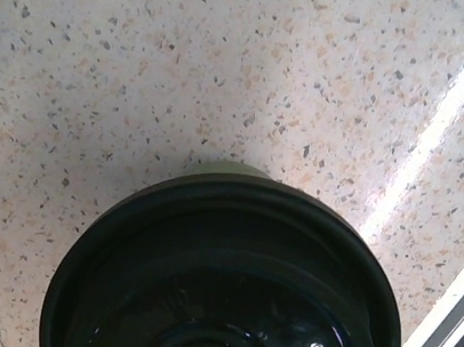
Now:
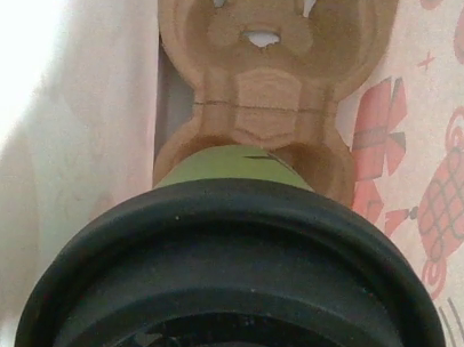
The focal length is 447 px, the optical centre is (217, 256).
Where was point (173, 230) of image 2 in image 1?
moved
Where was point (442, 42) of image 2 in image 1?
out of view
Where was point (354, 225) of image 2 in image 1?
moved
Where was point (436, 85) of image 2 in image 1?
out of view
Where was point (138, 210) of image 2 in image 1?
moved
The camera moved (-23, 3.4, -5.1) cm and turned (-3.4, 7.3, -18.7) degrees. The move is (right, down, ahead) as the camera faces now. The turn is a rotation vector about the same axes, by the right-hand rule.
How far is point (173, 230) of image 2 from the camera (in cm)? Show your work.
Match in image 1: it moved, so can't triangulate
Depth by eye ≈ 7.8 cm
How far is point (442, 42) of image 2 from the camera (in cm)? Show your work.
Match in image 1: out of view, so can't triangulate
Depth by eye ≈ 15.9 cm
